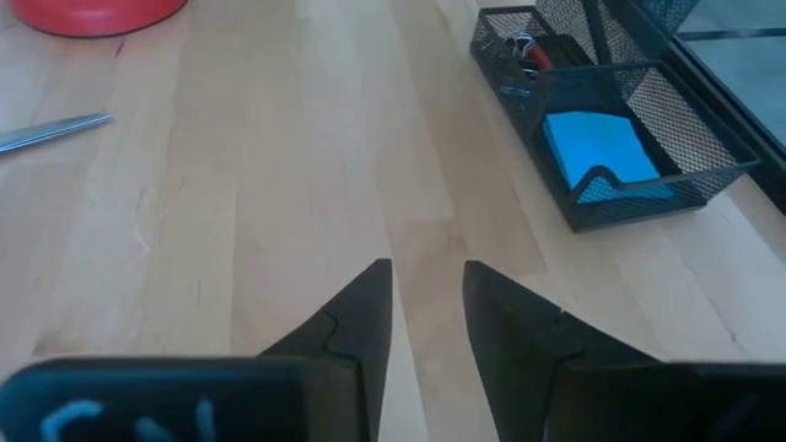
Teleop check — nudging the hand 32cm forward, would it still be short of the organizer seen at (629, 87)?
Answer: No.
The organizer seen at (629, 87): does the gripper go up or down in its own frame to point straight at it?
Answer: Up.
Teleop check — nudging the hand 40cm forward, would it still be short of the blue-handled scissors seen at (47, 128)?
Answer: No.
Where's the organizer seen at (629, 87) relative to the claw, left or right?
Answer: Right.
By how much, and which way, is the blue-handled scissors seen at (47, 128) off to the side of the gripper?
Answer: Left: 0.251m.
